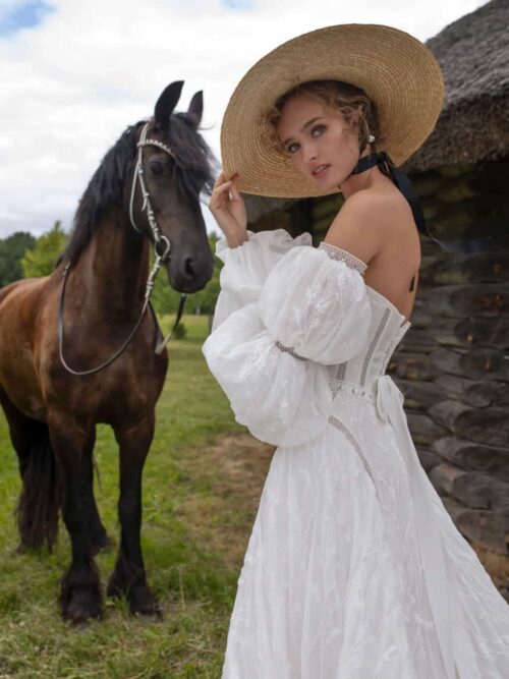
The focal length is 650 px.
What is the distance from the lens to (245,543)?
426cm

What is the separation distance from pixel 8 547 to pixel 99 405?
1.62 m

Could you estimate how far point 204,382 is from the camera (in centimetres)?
1291

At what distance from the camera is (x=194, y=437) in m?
7.53

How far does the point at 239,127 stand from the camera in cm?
179

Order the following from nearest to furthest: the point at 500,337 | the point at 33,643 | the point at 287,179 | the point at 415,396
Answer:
1. the point at 287,179
2. the point at 33,643
3. the point at 500,337
4. the point at 415,396

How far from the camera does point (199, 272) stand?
2646 millimetres

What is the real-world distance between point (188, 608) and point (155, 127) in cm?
232

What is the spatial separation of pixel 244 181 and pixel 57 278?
1.65m

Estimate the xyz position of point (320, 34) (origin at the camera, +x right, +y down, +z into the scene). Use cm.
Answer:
(15, -71, 152)

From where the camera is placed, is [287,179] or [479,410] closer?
[287,179]

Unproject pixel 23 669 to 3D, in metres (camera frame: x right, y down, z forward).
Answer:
(-0.96, 1.37, 2.72)

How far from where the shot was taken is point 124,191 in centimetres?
294

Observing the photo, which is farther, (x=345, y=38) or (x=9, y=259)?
(x=9, y=259)

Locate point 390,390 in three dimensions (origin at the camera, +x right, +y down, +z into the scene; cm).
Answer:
(33, 12, 158)

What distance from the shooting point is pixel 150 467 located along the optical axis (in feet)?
20.1

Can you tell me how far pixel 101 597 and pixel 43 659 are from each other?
1.44 ft

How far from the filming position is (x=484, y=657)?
150 centimetres

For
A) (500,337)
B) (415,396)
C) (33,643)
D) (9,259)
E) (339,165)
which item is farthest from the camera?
(9,259)

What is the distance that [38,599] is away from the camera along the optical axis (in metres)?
3.37

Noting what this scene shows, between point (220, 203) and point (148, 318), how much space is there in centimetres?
153

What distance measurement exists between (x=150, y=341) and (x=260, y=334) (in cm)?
177

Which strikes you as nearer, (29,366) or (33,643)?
(33,643)
